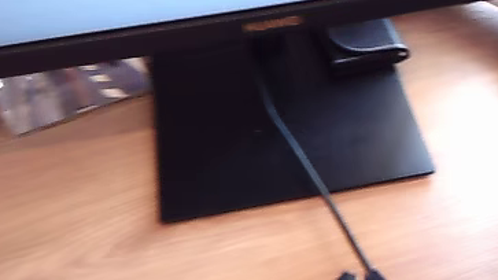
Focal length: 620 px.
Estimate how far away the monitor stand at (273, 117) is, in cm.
44.7
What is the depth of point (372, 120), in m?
0.442
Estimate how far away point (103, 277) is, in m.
0.373
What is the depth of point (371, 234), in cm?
38.7
